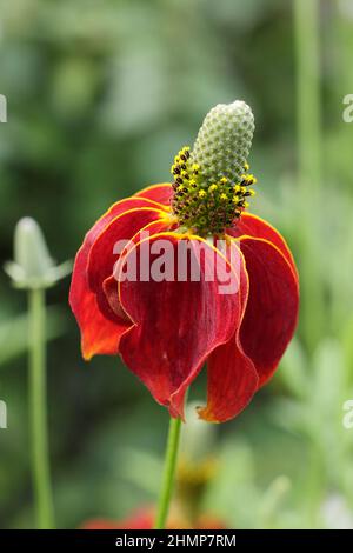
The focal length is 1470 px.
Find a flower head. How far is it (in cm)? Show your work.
Location: (192, 278)
Edges: (178, 414), (213, 108)
Size in the image = √((213 − 178)² + (414 − 108)²) = 308 px
Physical size ≈ 4.0 cm
Distance = focal length × physical size ÷ size in the image = 1470 × 4.0 ÷ 308 = 19.1 cm
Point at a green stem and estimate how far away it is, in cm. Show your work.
Location: (40, 410)
Edges: (35, 290), (42, 527)
Size in the image = √((42 − 35)² + (527 − 290)²) = 237 px
Physical size ≈ 3.5 cm
Distance = focal length × physical size ÷ size in the image = 1470 × 3.5 ÷ 237 = 21.7 cm
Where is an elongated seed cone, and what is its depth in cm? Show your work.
Location: (225, 141)
Edges: (211, 182), (238, 100)
Size in the image = √((238 − 211)² + (182 − 100)²) = 86 px
Physical size ≈ 1.1 cm
Distance = focal length × physical size ÷ size in the image = 1470 × 1.1 ÷ 86 = 18.8 cm
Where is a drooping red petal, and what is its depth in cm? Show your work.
Location: (177, 313)
Edges: (162, 402), (188, 238)
Size in the image = √((188 − 162)² + (402 − 238)²) = 166 px
Physical size ≈ 2.1 cm
Distance = focal length × physical size ÷ size in the image = 1470 × 2.1 ÷ 166 = 18.6 cm
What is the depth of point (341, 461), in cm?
24.0
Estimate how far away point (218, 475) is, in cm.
27.6
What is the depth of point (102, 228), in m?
0.19
